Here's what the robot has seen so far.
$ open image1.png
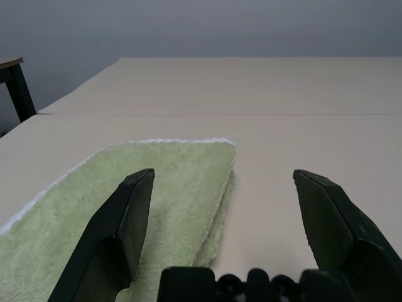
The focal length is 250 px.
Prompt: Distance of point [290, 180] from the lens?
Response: Maybe 10.6 inches.

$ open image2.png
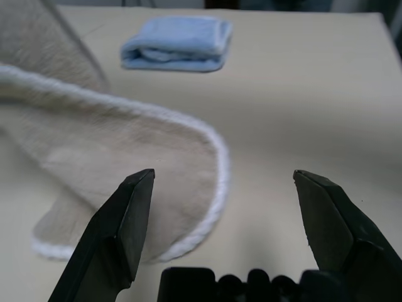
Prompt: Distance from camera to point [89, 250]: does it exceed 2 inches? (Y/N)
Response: Y.

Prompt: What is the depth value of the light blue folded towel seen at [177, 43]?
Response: About 14.3 inches.

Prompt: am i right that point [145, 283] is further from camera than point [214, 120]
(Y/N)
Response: N.

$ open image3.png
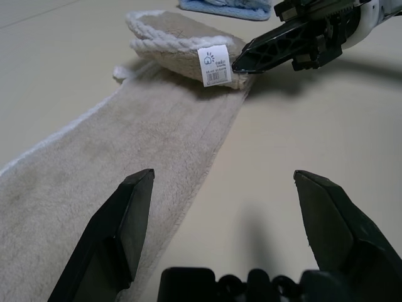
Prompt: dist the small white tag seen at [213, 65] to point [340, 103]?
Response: roughly 5.9 inches

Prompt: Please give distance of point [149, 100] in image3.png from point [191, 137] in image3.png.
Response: Roughly 2.7 inches in a straight line.

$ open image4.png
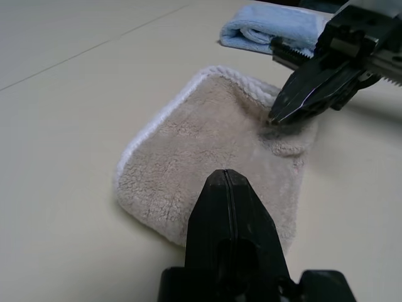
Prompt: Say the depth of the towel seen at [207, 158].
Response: Around 7.5 inches.

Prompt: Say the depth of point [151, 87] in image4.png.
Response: Approximately 13.2 inches.

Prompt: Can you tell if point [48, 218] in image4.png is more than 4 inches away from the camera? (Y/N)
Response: Y.

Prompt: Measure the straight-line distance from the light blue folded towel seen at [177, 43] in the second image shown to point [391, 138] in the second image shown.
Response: Close to 11.6 inches.

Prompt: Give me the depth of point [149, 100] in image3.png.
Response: Somewhere near 9.9 inches.

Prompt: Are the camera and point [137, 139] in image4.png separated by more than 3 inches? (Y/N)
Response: Y.

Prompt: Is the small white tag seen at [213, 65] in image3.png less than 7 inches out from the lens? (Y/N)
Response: N.

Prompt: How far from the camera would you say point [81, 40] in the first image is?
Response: Its depth is about 41.4 inches.

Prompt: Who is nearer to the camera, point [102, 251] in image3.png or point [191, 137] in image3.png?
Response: That's point [102, 251] in image3.png.

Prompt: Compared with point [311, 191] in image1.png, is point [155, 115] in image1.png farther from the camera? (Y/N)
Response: Y.

